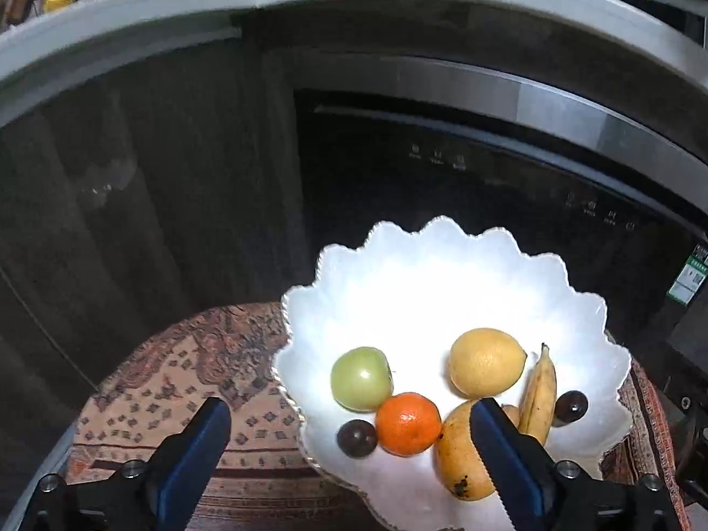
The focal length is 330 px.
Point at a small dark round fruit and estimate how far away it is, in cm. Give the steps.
Position in the image: (355, 437)
Edges: (336, 438), (377, 438)
Size in the image = 377 − 336 = 41 px
Physical size ≈ 2.7 cm
Distance from the camera = focal length × physical size / size in the image = 330 × 2.7 / 41 = 21.7 cm
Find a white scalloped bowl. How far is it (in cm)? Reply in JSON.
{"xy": [403, 295], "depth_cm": 30.7}
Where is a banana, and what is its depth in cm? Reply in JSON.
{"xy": [539, 401], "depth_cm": 22.1}
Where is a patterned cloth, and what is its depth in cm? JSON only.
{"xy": [271, 530], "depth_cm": 19.6}
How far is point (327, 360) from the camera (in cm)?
25.2
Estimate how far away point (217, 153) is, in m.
0.366
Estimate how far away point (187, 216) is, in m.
0.367
